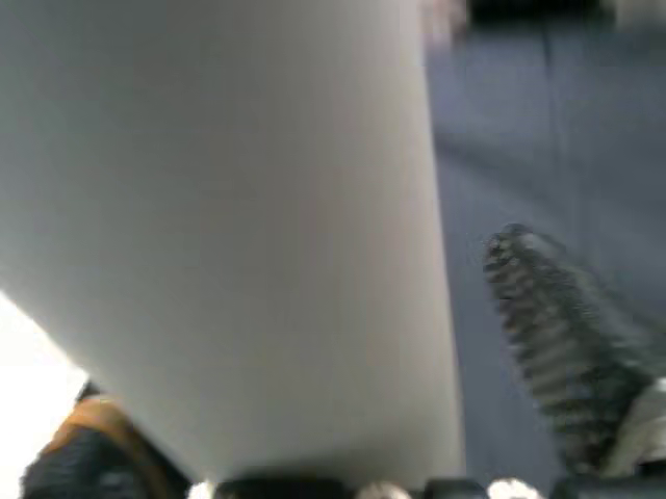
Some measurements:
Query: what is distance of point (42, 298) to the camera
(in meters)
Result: 0.039 m
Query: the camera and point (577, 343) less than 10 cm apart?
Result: yes
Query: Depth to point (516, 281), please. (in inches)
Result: 3.1 in
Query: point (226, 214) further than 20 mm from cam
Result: yes
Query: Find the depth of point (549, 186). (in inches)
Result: 14.3 in
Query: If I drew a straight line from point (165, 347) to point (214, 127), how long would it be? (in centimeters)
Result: 2.5 cm
